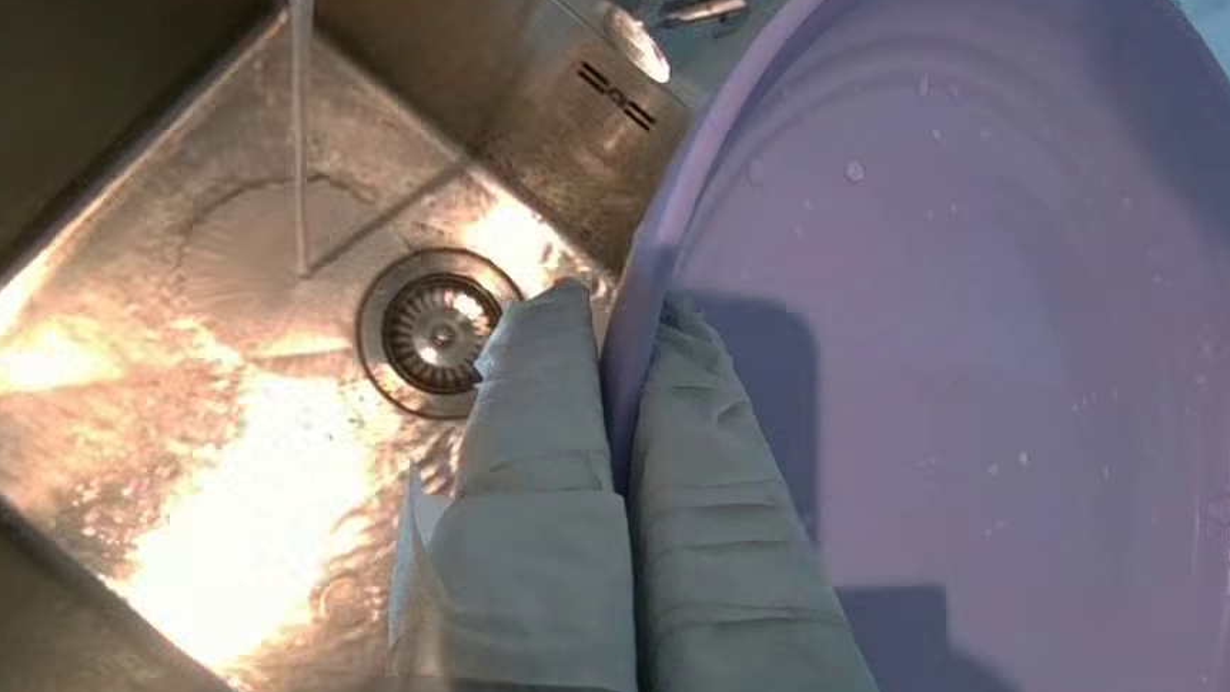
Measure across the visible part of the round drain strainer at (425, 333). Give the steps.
Actual size ≈ 11.7 cm
Endpoints: (395, 402), (461, 251)
Size in pixels = √((461 - 395)² + (402 - 251)²) = 165 px
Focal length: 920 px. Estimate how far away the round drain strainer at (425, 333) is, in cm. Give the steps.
Distance from the camera = focal length · actual size / size in pixels = 920 · 11.7 / 165 = 65.2 cm
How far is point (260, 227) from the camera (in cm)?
63.2
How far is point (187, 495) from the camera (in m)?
0.595
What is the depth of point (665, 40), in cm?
40.2
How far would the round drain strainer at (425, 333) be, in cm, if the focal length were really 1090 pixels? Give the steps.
Distance from the camera = focal length · actual size / size in pixels = 1090 · 11.7 / 165 = 77.3 cm
